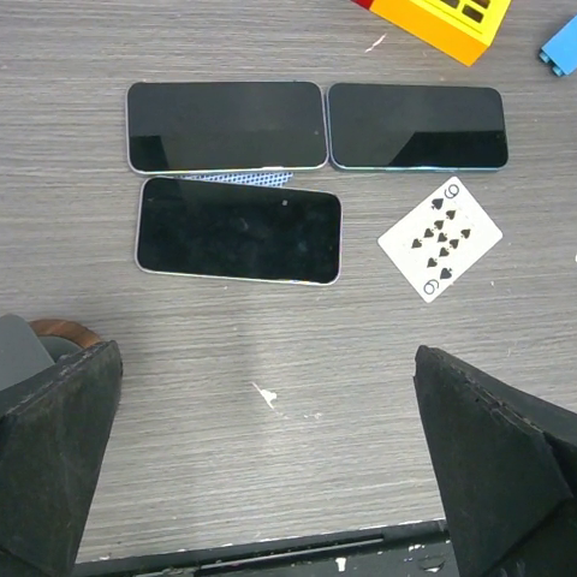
Question: Left or right: which way does the card travel to reach the phone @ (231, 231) in this shot?
Answer: left

Question: in this photo, which way does the yellow block @ (457, 29) have to slide to end up at the phone: right or left?
Answer: left

Question: Looking at this image, is the phone too wide for a gripper whose fingers open to 10 centimeters?
Answer: No

Question: Vertical direction only, in the image: which way is the yellow block @ (457, 29) from the phone, up or down?
Answer: up

Question: Is the yellow block @ (457, 29) located up or down from the card, as seen in the picture?
Answer: up

